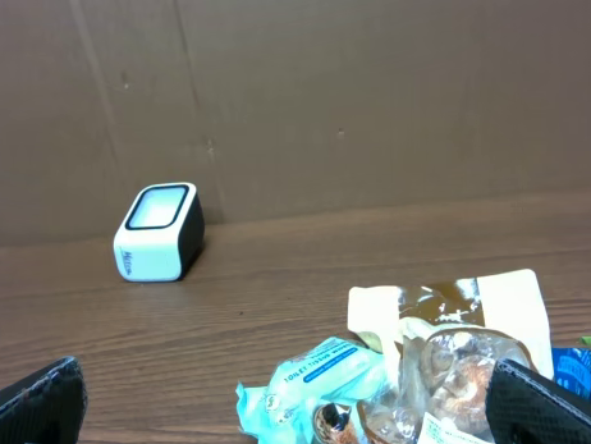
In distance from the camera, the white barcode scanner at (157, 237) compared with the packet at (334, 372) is farther.
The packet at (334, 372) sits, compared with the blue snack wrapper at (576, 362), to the left in the photo.
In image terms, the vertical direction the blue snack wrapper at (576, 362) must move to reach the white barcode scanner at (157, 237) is up.
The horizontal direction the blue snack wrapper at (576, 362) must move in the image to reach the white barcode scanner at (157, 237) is left.
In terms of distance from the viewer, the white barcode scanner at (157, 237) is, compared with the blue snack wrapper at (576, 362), farther.
